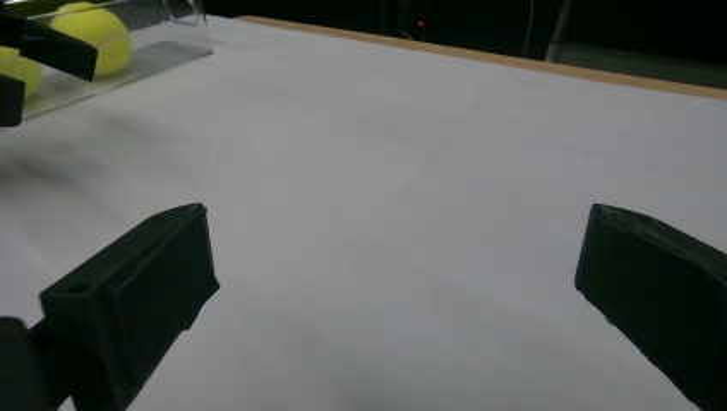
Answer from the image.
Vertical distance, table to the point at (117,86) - 0.0 cm.
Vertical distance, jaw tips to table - 6.3 cm.
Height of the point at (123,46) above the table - 3.3 cm.
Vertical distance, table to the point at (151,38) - 3.3 cm.
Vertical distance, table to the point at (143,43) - 3.0 cm.
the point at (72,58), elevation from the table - 6.2 cm.
